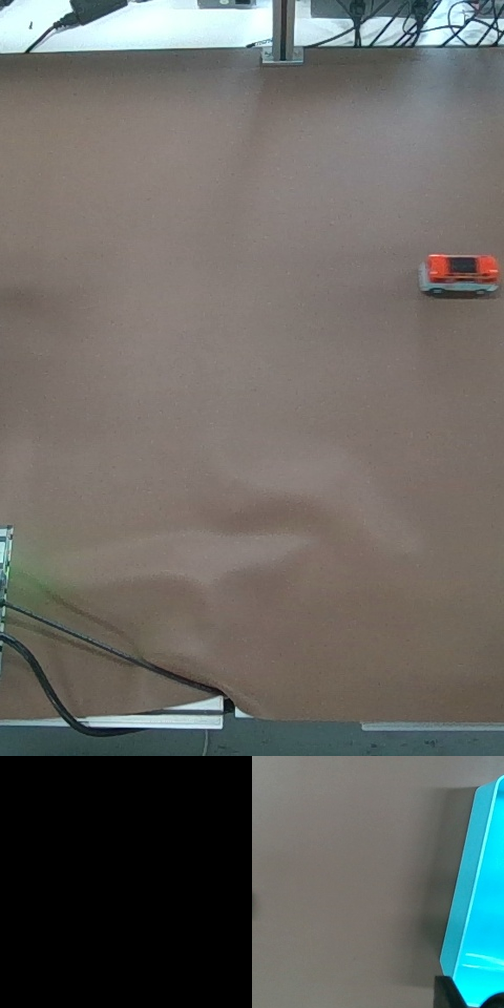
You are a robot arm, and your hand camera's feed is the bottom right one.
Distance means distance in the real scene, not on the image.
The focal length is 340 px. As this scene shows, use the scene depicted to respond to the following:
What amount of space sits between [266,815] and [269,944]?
0.21 metres

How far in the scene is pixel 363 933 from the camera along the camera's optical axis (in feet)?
1.85

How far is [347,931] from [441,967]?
17.2 centimetres

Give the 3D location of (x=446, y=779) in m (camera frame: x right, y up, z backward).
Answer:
(0.105, 0.158, -0.512)

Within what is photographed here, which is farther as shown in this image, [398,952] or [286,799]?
[398,952]

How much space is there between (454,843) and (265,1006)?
0.42m

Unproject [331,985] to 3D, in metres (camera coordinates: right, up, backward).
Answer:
(-0.081, -0.177, -0.582)

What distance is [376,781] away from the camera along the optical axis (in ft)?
1.66

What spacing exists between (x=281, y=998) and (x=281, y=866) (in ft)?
0.76

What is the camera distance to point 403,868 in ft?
1.77

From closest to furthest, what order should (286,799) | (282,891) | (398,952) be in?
(286,799) → (282,891) → (398,952)

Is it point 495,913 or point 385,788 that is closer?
point 385,788

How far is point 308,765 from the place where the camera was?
494mm

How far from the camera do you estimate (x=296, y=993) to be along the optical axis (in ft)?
1.91

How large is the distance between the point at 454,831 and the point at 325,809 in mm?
206

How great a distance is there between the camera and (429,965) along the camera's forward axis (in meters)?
0.58

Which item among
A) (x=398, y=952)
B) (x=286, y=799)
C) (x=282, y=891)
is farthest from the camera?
(x=398, y=952)

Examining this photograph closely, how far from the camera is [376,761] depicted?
1.638 feet

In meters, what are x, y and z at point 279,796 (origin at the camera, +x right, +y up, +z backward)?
(-0.151, 0.132, -0.502)

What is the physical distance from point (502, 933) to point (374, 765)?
1.136ft

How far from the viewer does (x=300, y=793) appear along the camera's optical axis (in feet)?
1.65

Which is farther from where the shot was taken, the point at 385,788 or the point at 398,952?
the point at 398,952

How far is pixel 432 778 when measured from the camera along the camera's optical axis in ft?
1.68
